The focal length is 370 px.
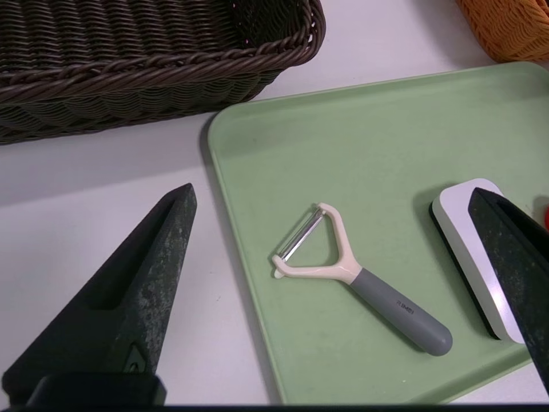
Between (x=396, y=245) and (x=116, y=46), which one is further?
(x=116, y=46)

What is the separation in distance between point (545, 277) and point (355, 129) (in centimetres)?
27.0

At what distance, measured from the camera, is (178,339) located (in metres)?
0.255

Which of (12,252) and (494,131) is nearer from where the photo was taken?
(12,252)

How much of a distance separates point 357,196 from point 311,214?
0.146 ft

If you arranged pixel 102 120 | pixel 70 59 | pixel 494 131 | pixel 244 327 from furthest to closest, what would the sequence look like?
pixel 494 131 > pixel 70 59 > pixel 102 120 > pixel 244 327

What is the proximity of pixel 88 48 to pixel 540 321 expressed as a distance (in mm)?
355

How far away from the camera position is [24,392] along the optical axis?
6.3 centimetres

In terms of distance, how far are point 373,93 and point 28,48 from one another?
0.970 ft

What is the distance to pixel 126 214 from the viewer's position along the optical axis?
0.283m

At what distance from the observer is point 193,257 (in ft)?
0.909

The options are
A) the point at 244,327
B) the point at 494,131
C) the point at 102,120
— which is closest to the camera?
the point at 244,327

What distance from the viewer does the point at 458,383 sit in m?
0.262

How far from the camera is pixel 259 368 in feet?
0.833

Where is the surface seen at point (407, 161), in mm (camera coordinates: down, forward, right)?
(-41, 329, 122)

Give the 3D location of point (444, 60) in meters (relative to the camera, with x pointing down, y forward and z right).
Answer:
(-0.157, 0.386, 0.184)

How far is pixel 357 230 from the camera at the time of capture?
0.976 feet

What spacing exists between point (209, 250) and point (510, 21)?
1.191 ft

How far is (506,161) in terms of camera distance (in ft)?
1.128

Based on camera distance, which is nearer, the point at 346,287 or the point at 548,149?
the point at 346,287

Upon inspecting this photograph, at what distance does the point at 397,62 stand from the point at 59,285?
1.184 feet

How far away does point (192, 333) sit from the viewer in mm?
257

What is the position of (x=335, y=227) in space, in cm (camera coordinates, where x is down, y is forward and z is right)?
(1.7, 28.7, 4.9)
